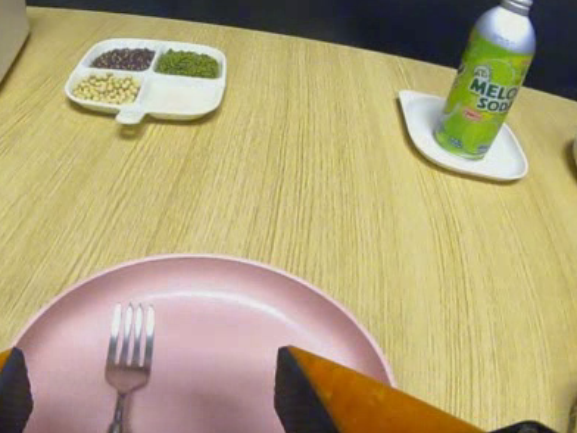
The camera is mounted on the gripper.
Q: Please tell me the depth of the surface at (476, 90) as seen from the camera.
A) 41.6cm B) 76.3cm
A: A
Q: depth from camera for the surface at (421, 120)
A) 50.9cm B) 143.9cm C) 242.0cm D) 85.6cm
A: A
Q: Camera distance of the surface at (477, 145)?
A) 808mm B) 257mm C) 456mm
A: C
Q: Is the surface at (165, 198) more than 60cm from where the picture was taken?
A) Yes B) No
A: B
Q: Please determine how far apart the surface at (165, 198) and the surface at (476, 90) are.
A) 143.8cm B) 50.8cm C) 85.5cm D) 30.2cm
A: D
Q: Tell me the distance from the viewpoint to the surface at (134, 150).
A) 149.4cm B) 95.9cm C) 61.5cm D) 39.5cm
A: D
